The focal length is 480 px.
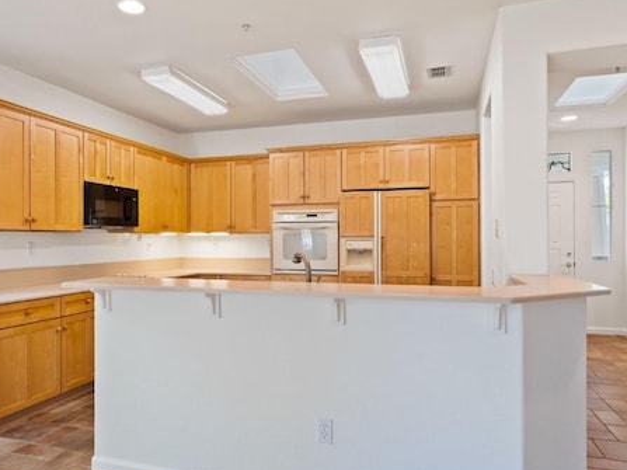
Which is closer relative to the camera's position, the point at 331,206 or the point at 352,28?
the point at 352,28

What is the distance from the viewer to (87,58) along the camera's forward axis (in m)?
3.81

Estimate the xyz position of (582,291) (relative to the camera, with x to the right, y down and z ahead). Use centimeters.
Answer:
(120, 25, 230)

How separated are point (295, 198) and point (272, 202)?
29 centimetres

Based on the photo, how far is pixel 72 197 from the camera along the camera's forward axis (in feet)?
14.1

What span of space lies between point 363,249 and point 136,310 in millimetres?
3183

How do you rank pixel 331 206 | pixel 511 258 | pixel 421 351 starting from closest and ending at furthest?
pixel 421 351 → pixel 511 258 → pixel 331 206

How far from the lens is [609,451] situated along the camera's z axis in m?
3.24

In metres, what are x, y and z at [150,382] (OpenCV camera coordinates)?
(-0.92, 0.83, 2.64)

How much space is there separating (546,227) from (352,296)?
1.53 meters

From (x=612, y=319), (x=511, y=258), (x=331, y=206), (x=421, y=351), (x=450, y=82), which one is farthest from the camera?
(x=612, y=319)

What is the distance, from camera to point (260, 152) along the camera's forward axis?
6417mm

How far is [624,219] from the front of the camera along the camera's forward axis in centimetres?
677

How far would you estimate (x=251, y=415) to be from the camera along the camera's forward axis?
8.15 ft

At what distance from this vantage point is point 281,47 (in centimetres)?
378

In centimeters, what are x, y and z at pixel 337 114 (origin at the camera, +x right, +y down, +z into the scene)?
(26, -143, 581)

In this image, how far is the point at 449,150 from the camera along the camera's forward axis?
5.35 meters

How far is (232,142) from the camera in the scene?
258 inches

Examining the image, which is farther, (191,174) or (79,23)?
(191,174)

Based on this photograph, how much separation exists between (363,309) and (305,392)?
1.69 ft

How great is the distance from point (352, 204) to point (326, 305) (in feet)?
10.5

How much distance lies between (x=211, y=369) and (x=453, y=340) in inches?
48.8
